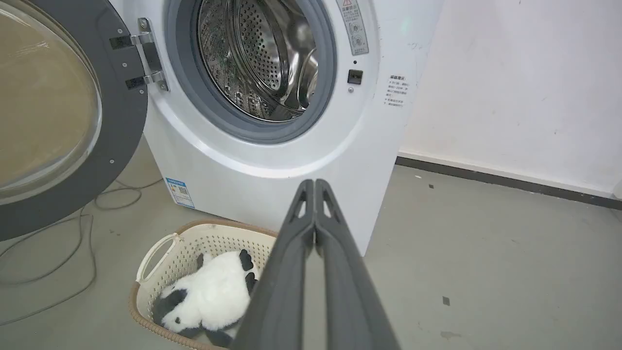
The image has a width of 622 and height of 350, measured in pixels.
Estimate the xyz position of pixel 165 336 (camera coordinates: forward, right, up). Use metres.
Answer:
(0.382, -0.240, -0.269)

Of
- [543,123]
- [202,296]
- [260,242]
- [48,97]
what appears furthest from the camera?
[543,123]

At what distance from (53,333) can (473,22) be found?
1318mm

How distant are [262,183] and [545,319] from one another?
76.8 cm

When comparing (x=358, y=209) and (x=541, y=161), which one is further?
(x=541, y=161)

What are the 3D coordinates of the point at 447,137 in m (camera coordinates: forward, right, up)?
(0.876, 0.512, 0.137)

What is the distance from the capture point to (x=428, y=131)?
885 millimetres

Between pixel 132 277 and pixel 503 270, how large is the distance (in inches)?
39.64

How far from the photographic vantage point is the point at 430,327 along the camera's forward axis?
0.534 m

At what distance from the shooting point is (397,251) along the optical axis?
0.693m

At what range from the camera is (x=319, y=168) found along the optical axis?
500mm

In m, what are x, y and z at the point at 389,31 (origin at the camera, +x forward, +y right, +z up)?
(0.323, 0.110, 0.196)

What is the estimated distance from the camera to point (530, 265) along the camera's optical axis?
0.660 metres

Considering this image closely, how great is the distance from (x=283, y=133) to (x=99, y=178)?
0.374m

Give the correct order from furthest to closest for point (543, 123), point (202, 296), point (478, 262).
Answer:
1. point (543, 123)
2. point (478, 262)
3. point (202, 296)

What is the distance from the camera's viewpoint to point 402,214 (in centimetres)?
80.6

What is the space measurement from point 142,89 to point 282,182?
0.346m

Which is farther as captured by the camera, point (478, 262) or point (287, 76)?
point (287, 76)

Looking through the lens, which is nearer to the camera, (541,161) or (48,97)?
(48,97)

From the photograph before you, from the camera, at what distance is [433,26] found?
0.995 ft

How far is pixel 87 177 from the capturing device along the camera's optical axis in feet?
1.433

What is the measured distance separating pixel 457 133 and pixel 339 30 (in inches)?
27.82

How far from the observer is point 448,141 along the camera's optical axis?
88.5cm
